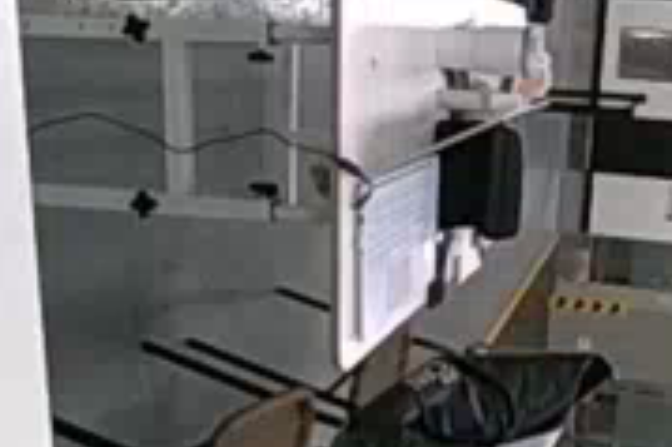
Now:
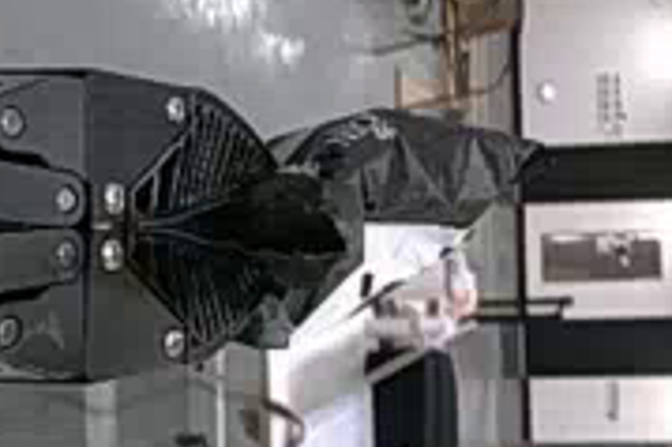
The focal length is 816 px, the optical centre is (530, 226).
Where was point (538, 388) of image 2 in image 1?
[601, 183]
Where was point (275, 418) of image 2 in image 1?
[344, 175]
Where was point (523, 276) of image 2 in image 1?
[599, 68]
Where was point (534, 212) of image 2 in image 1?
[617, 3]
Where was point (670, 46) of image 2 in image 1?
out of view
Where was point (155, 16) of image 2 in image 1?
out of view
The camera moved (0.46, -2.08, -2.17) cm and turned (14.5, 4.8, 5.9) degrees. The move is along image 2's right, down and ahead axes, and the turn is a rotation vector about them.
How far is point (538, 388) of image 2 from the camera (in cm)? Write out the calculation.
In image 1: (601, 183)
Lens distortion: small
Corrected for the turn = (601, 183) rotated by (-14.5, -4.8, -5.9) degrees = (539, 388)
Disparity in x = 539 − 538 = 1 px, too small to triangulate
Depth by eye ≈ 1003.0 cm
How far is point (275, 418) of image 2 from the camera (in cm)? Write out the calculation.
In image 1: (344, 175)
Lens distortion: small
Corrected for the turn = (344, 175) rotated by (-14.5, -4.8, -5.9) degrees = (272, 409)
Disparity in y = 409 − 418 = -9 px, too small to triangulate
Depth by eye ≈ 106.9 cm
